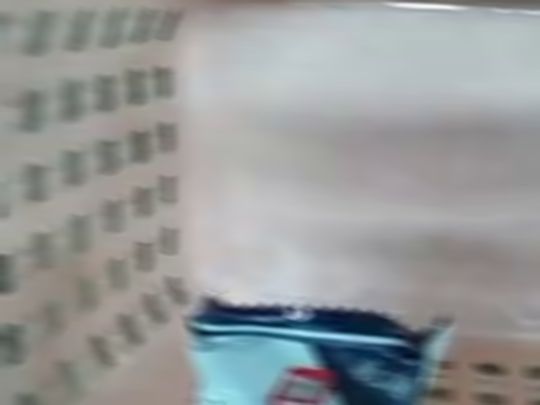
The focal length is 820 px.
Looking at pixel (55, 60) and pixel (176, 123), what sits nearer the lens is pixel (55, 60).
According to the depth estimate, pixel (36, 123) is 26 cm from the camera.
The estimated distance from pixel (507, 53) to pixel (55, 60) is 18 cm.
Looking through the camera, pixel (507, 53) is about 33 cm away.
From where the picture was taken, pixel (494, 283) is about 35 cm away.
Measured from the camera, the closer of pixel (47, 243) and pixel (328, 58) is pixel (47, 243).
